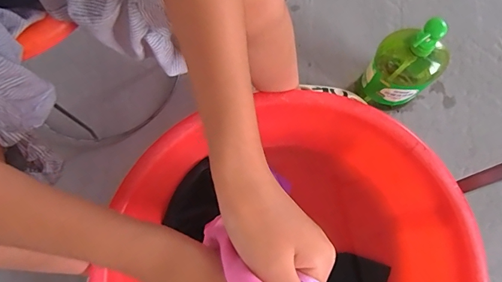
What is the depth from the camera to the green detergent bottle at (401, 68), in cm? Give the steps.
Edges: (360, 98), (447, 24)
True size across the view ~ 20.2 cm
Apparent size = sqrt((447 - 360)**2 + (98 - 24)**2) = 114 px
Focal length ~ 380 px
Distance from the camera = focal length * true size / apparent size = 380 * 20.2 / 114 = 67.3 cm
